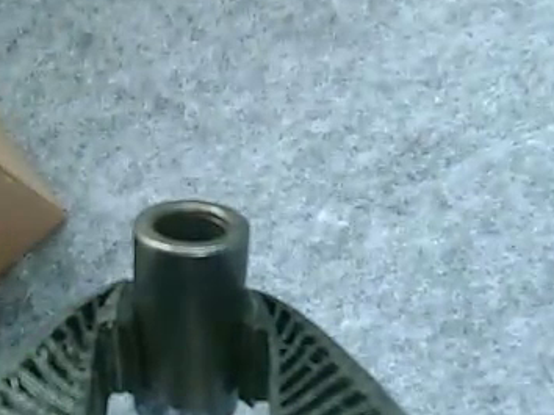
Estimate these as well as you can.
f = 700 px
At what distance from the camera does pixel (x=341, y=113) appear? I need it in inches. Somewhere near 8.1in.
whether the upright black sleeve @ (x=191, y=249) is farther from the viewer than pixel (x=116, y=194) no
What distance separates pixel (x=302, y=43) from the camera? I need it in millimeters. It's about 217mm away.
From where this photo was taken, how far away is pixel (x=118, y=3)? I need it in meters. I'd say 0.239m.
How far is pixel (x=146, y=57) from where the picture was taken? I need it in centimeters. About 22.9cm.
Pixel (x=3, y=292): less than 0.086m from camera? no
